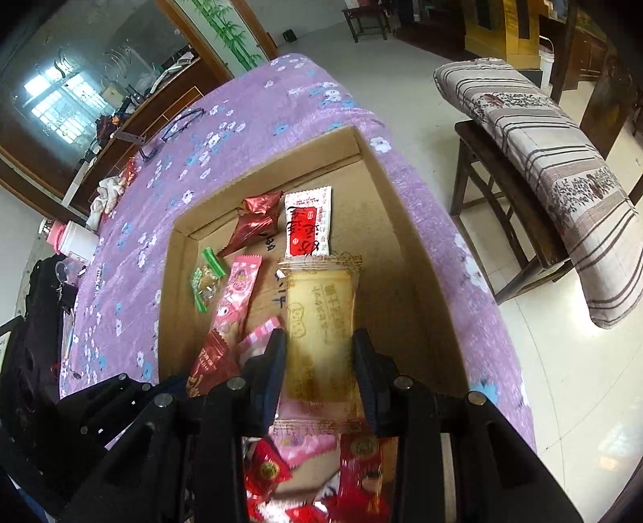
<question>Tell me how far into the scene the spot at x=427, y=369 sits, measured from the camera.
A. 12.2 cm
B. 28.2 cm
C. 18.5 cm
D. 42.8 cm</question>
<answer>A. 12.2 cm</answer>
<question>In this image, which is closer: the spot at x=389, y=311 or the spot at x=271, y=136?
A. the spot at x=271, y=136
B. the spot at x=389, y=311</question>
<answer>B. the spot at x=389, y=311</answer>
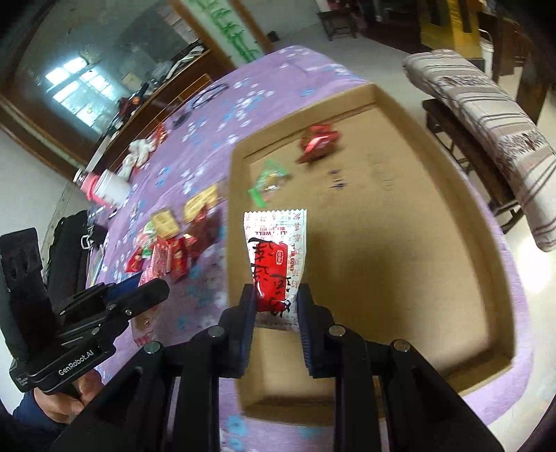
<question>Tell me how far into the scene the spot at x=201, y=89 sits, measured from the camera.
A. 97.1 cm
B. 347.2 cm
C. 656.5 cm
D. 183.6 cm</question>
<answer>A. 97.1 cm</answer>
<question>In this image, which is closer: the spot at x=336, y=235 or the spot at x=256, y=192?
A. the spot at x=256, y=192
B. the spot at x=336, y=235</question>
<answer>B. the spot at x=336, y=235</answer>
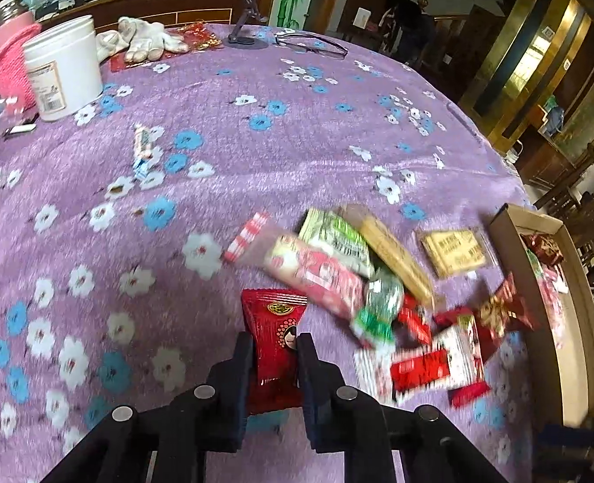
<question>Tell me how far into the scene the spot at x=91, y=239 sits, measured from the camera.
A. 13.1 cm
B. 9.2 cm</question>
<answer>A. 13.1 cm</answer>
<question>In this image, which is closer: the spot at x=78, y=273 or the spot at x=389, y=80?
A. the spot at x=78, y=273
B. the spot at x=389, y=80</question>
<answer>A. the spot at x=78, y=273</answer>
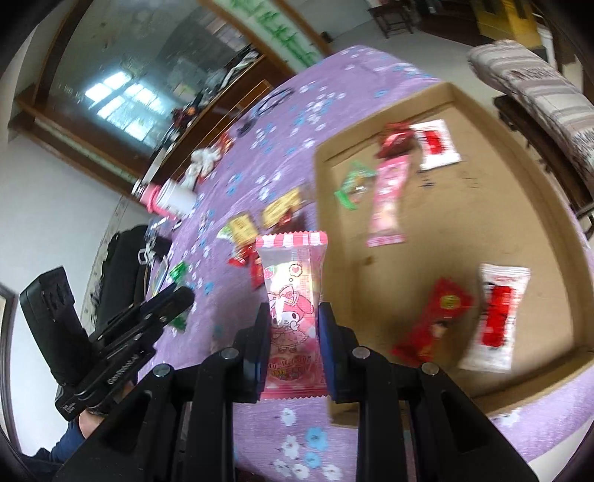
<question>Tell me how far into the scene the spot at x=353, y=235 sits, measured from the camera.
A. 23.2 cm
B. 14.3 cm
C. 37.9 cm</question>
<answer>A. 23.2 cm</answer>
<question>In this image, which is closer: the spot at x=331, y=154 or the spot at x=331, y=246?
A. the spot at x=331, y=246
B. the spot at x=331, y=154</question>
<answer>A. the spot at x=331, y=246</answer>
